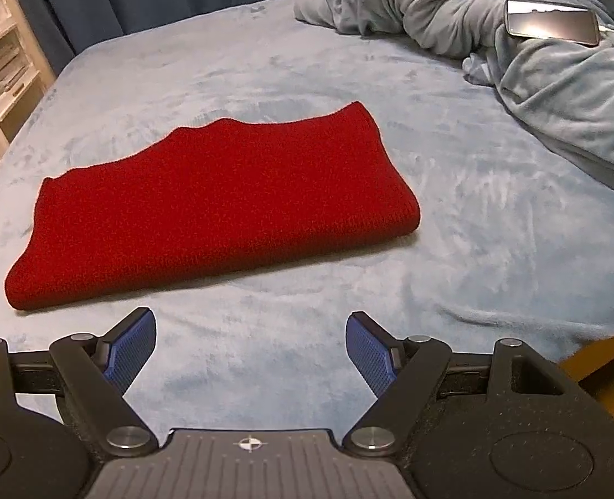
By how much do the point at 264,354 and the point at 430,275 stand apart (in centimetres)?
18.2

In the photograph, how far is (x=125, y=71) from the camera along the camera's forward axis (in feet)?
3.316

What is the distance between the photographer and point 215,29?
1.138 m

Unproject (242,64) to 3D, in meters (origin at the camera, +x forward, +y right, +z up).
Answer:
(0.878, -0.142, 0.425)

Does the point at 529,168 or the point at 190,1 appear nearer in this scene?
the point at 529,168

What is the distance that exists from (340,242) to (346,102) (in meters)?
0.350

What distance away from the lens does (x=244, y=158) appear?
542 millimetres

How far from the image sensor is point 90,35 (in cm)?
123.2

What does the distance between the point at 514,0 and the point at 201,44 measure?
2.846 ft

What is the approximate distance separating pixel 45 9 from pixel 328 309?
1.502 metres

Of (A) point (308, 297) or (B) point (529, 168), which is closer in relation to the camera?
(A) point (308, 297)

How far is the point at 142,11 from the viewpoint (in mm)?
1235

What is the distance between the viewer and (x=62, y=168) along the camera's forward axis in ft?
2.172

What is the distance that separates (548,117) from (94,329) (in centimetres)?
65.6

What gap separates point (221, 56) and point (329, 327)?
826 mm

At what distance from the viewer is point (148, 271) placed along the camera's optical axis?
42.1cm

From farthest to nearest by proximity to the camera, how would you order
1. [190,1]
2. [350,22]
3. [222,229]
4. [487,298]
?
1. [190,1]
2. [350,22]
3. [222,229]
4. [487,298]

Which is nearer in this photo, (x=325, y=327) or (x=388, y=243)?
(x=325, y=327)

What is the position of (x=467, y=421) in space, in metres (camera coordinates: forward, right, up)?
(0.064, 0.028, -0.030)

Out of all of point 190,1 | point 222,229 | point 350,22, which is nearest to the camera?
point 222,229

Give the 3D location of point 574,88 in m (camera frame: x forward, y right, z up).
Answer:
(0.458, 0.383, 0.210)

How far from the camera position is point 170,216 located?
0.472 meters

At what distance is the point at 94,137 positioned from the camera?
0.735 m
